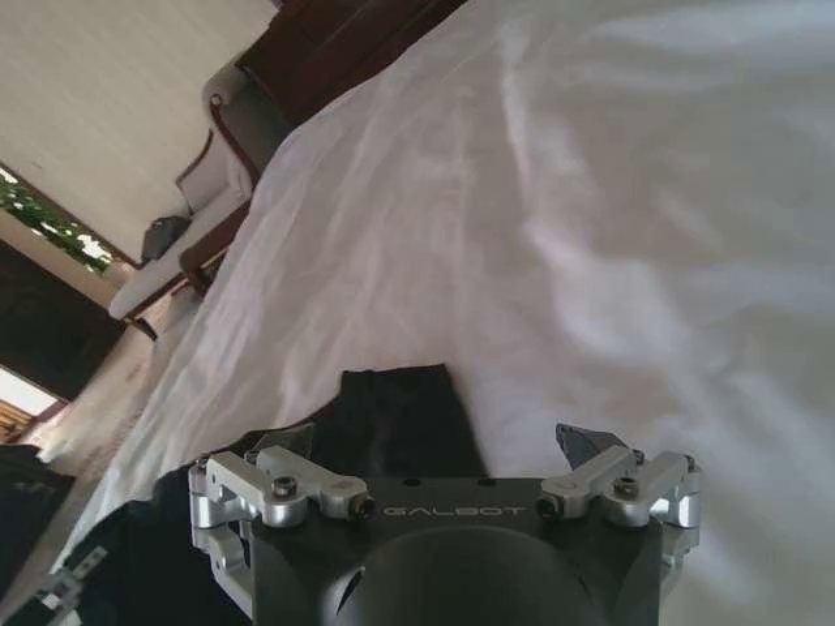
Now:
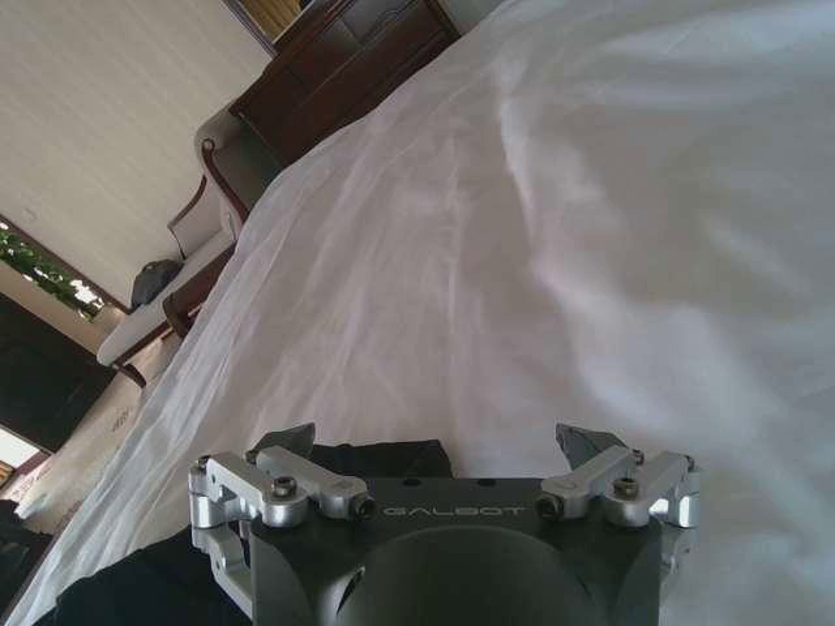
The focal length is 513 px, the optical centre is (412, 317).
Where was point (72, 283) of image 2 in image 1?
[80, 238]
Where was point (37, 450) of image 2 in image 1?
[54, 400]
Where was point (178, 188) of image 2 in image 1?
[184, 143]
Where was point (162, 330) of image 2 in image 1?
[172, 285]
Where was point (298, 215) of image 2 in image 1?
[313, 176]
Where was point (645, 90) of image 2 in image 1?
[630, 73]
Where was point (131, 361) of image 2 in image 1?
[142, 315]
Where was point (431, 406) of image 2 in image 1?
[439, 340]
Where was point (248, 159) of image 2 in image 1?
[255, 115]
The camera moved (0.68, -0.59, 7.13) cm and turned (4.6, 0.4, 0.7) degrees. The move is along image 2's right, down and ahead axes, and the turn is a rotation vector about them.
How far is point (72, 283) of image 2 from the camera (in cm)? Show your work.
Same point in image 1: (80, 238)
Lens distortion: small
Corrected for the turn = (80, 238) rotated by (-4.6, -0.4, -0.7) degrees = (77, 284)
Disparity in x = 77 − 72 = 5 px, too small to triangulate
Depth by eye ≈ 466.7 cm
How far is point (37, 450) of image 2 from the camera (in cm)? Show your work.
Same point in image 1: (54, 400)
Lens distortion: small
Corrected for the turn = (54, 400) rotated by (-4.6, -0.4, -0.7) degrees = (44, 448)
Disparity in x = 44 − 37 = 7 px, too small to triangulate
Depth by eye ≈ 393.5 cm
